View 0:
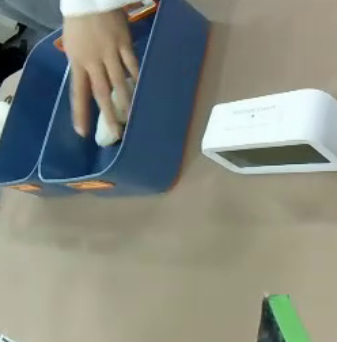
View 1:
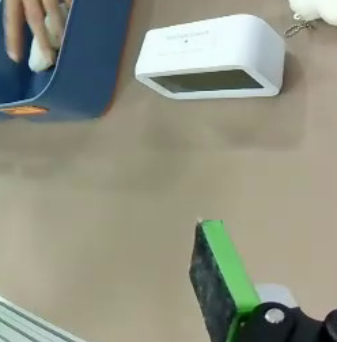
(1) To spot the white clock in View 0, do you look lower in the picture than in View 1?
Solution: yes
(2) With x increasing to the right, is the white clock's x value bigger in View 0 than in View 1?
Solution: yes
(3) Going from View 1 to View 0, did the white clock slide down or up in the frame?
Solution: down
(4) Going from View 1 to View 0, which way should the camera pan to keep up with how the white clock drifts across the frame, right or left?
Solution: right
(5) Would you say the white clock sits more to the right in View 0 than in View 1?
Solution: yes
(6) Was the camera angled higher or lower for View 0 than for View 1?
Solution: higher
